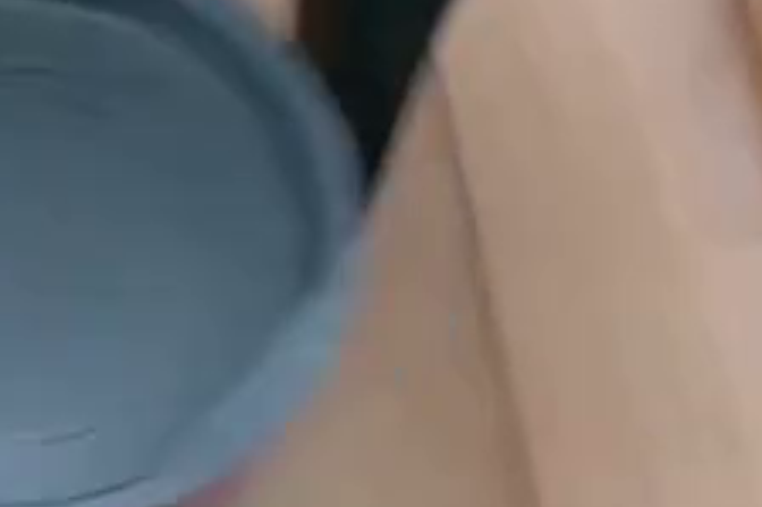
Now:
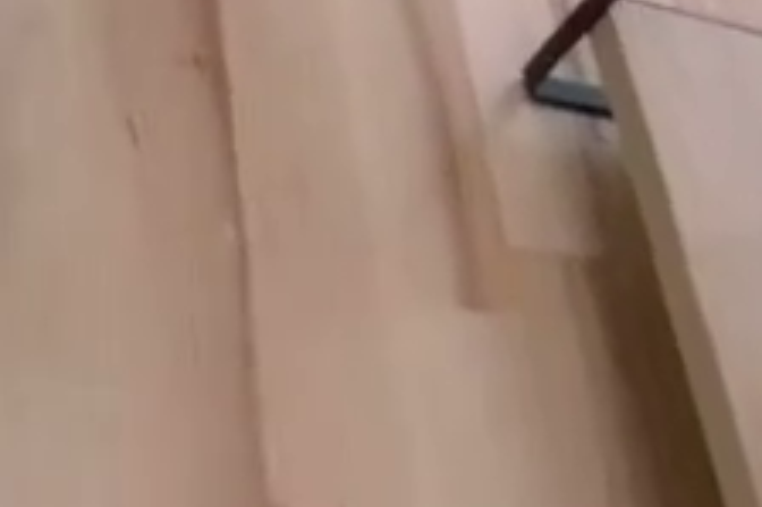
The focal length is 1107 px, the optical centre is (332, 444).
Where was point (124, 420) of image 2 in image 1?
[325, 491]
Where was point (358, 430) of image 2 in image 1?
[674, 450]
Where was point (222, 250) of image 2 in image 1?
[436, 204]
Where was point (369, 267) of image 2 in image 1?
[651, 196]
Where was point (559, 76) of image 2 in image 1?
out of view
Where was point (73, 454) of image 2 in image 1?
out of view
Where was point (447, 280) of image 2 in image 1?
out of view
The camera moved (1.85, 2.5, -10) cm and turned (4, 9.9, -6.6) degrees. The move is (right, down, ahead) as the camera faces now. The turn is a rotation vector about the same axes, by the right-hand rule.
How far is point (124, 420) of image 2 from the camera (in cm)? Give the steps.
Same point in image 1: (325, 491)
Lens distortion: small
Corrected for the turn = (325, 491) rotated by (-4, -9.9, 6.6) degrees = (121, 558)
Shift in y = 558 − 420 = 138 px
Pixels from centre = 558 − 444 = 114 px
Depth = (focal length × move down − pixels from centre × move ahead) / shift = (1107 × 2.5 − 114 × (-10)) / 138 = (2767.5 − (-1140)) / 138 = 3907.5 / 138 = 28.3 cm
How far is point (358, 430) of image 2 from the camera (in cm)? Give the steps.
Same point in image 1: (674, 450)
Lens distortion: small
Corrected for the turn = (674, 450) rotated by (-4, -9.9, 6.6) degrees = (467, 553)
Shift in y = 553 − 430 = 123 px
Pixels from centre = 553 − 444 = 109 px
Depth = (focal length × move down − pixels from centre × move ahead) / shift = (1107 × 2.5 − 109 × (-10)) / 123 = (2767.5 − (-1090)) / 123 = 3857.5 / 123 = 31.4 cm
